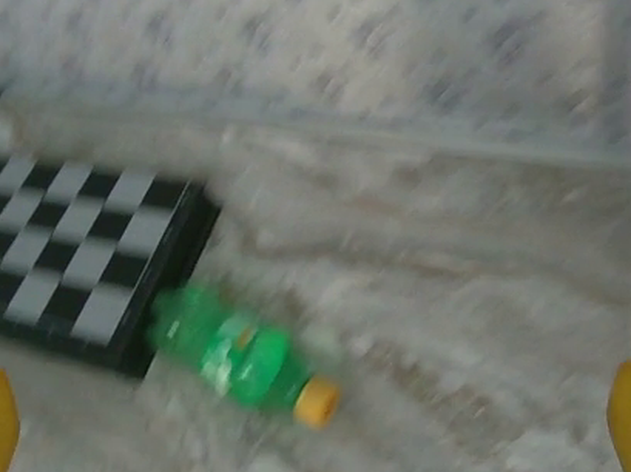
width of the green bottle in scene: 55 millimetres
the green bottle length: 160 millimetres
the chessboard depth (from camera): 554 millimetres
